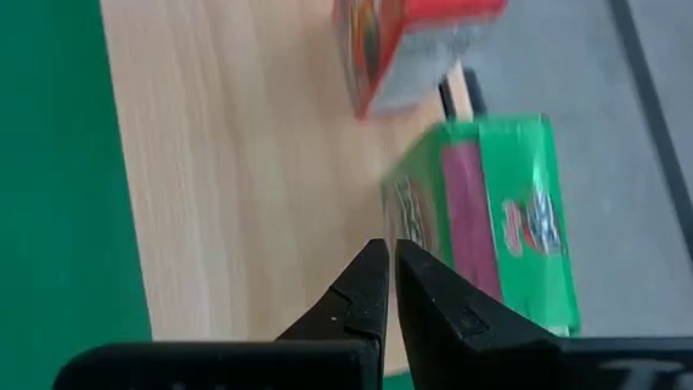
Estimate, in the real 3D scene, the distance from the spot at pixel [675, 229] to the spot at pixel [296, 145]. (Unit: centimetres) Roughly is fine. Approximately 149 cm
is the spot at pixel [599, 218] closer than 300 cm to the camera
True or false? True
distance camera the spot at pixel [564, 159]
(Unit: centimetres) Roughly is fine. Approximately 121 cm
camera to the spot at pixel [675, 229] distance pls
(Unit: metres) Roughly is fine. Approximately 1.23 m
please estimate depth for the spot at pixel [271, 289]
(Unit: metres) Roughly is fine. Approximately 0.23 m
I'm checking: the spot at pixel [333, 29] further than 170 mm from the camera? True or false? True
